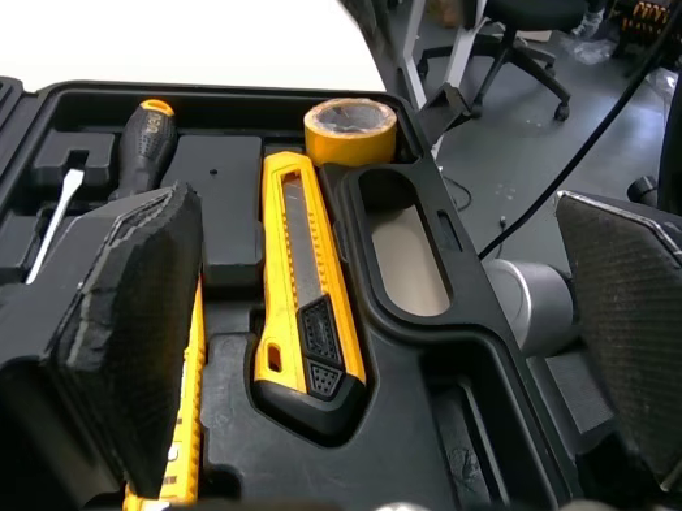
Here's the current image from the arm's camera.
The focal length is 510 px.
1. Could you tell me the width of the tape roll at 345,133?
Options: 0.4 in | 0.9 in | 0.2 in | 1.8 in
1.8 in
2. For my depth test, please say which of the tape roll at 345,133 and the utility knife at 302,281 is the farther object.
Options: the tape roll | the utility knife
the tape roll
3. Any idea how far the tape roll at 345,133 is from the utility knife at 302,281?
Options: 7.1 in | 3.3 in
3.3 in
